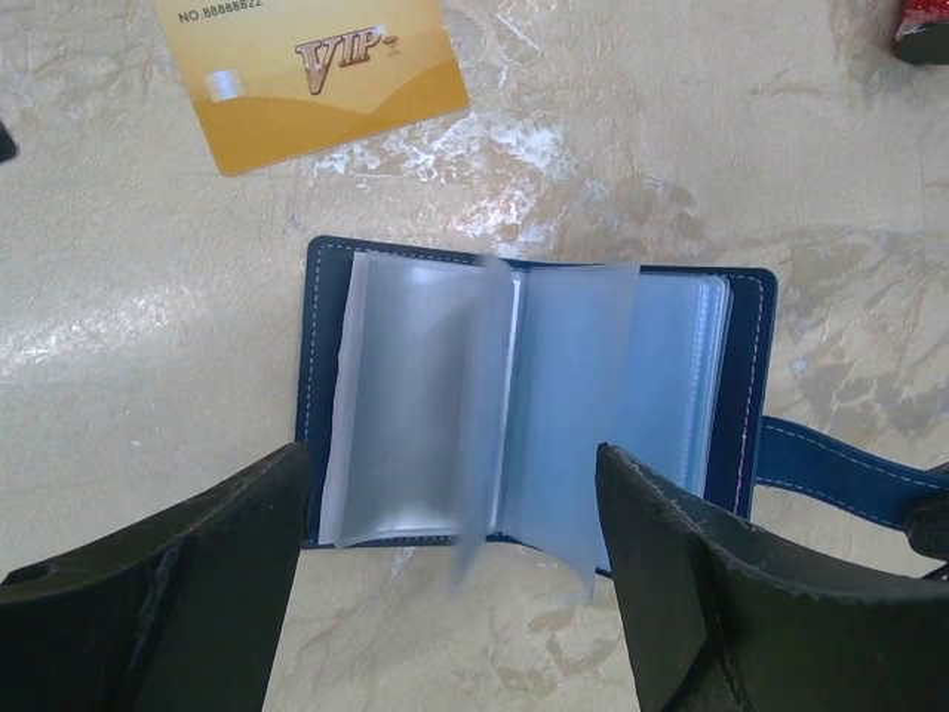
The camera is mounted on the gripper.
Distance from the end of the fingers to the tan-gold card, please. Give it in mm. 131
Distance from the end of the fingers to the wallet seen at (466, 378), please. Give it in mm. 49
